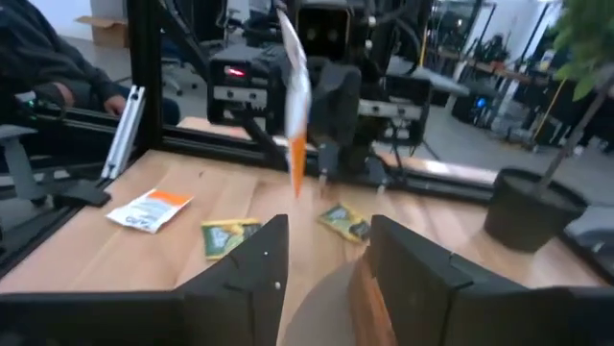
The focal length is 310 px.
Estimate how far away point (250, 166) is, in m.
0.552
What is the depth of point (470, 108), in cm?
450.0
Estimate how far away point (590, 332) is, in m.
0.036
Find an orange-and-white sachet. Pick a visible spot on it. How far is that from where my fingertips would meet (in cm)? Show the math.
Where the fingertips would meet: at (334, 227), depth ~ 10.9 cm
Orange-and-white sachet: at (297, 111), depth ~ 17.8 cm
Forward = object depth - fingertip depth = 17.8 - 10.9 = 6.9 cm
Right of the fingertips ~ -1.4 cm
Down from the fingertips ~ -5.4 cm
Total distance = sqrt(forward**2 + right**2 + down**2) = sqrt(6.9**2 + (-1.4)**2 + (-5.4)**2) = 8.9 cm
